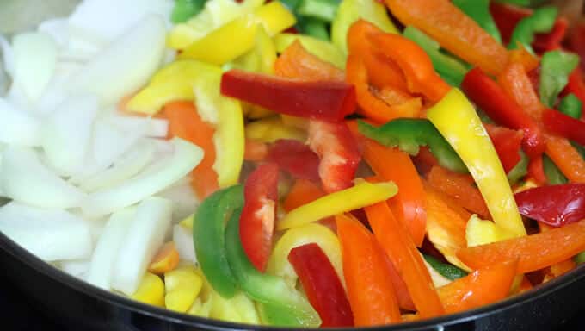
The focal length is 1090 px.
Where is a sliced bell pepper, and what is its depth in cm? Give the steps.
Location: (477, 156)
Endpoints: (444, 97), (520, 235)
Span in pixels = √((520 - 444)² + (235 - 97)²) = 158 px
True span ≈ 6.1 cm
Depth = focal length · true span / span in pixels = 1090 · 6.1 / 158 = 42.1 cm
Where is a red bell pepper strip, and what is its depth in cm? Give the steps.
Location: (292, 95)
Endpoints: (221, 83), (355, 103)
Span in pixels = √((355 - 221)² + (103 - 83)²) = 135 px
True span ≈ 5.7 cm
Depth = focal length · true span / span in pixels = 1090 · 5.7 / 135 = 46.0 cm
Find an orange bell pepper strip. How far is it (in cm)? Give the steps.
Location: (403, 179)
Endpoints: (354, 121), (423, 239)
Span in pixels = √((423 - 354)² + (239 - 121)²) = 137 px
True span ≈ 5.3 cm
Depth = focal length · true span / span in pixels = 1090 · 5.3 / 137 = 42.2 cm
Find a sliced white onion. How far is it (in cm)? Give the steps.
Location: (145, 181)
Endpoints: (86, 214), (202, 150)
Span in pixels = √((202 - 86)² + (214 - 150)²) = 132 px
True span ≈ 5.3 cm
Depth = focal length · true span / span in pixels = 1090 · 5.3 / 132 = 43.8 cm
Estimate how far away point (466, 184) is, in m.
0.427
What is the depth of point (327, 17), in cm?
51.8
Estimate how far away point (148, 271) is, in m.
0.416
